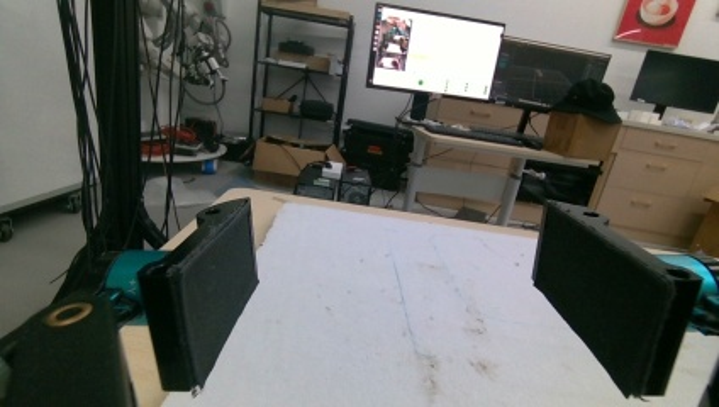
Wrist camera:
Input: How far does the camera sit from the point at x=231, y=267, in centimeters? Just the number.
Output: 8.5
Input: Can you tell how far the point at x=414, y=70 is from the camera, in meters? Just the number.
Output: 1.743
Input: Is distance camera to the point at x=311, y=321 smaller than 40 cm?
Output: yes
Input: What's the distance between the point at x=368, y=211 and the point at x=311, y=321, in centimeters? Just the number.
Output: 26.2
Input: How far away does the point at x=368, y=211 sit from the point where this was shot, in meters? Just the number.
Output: 0.508
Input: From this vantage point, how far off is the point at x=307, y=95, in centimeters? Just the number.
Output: 332.8
